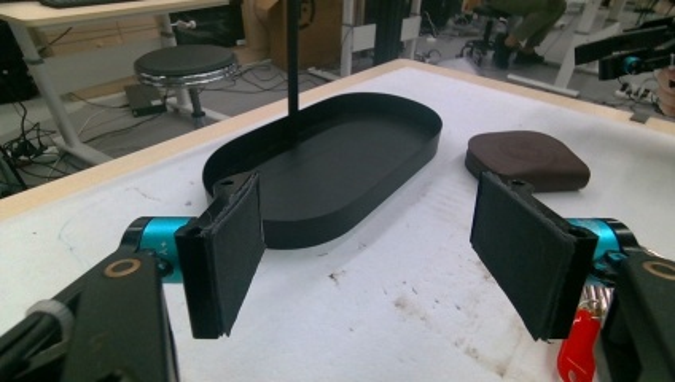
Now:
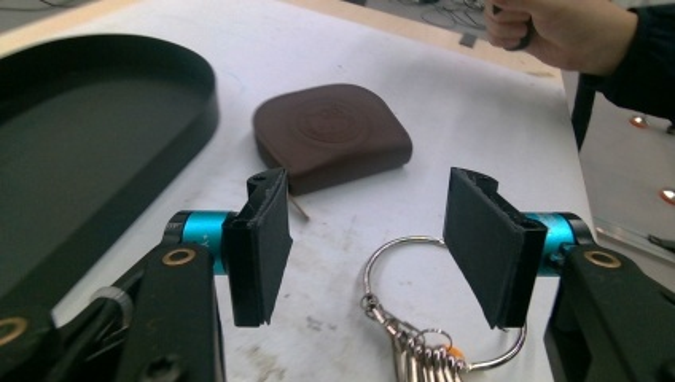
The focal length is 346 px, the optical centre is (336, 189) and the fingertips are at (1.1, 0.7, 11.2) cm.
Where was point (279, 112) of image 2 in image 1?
[487, 141]
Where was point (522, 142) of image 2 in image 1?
out of view
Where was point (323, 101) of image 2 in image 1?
[519, 138]
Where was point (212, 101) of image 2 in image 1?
[438, 134]
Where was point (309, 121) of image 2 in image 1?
[509, 148]
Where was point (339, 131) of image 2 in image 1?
[531, 156]
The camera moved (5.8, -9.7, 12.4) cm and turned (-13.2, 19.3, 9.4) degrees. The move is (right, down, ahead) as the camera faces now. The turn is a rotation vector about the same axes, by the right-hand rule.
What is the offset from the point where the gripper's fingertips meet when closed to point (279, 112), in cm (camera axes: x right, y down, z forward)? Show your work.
Same point in image 1: (487, 141)
Lens distortion: small
With the camera's turn undone = (487, 141) rotated by (13.2, -19.3, -9.4) degrees = (351, 48)
Parallax in x = 351 - 279 = 72 px
Pixels from centre = 351 - 336 = 15 px
Depth = (focal length * move right - pixels from centre * move ahead) / parallax = (346 * 5.8 - 15 * 12.4) / 72 = (2006.8 - 186) / 72 = 1820.8 / 72 = 25.3 cm
Right of the camera = (x - centre x) * depth / focal length = (279 - 336) * 25.3 / 346 = -4.2 cm
Down from the camera = (y - centre y) * depth / focal length = (112 - 189) * 25.3 / 346 = -5.6 cm
Offset = (right, down, depth) - fingertips = (-4.2, -5.6, 25.3) - (1.1, 0.7, 11.2) = (-5.3, -6.3, 14.1) cm
Between the fingers? no
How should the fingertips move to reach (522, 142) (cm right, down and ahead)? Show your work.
Same point in image 1: out of view, so can't triangulate
Estimated depth: about 31.5 cm
Right of the camera: about 17.2 cm
Down from the camera: about -4.3 cm
Offset = (right, down, depth) - fingertips = (17.2, -4.3, 31.5) - (1.1, 0.7, 11.2) = (16.1, -5.0, 20.3) cm
Between the fingers? no
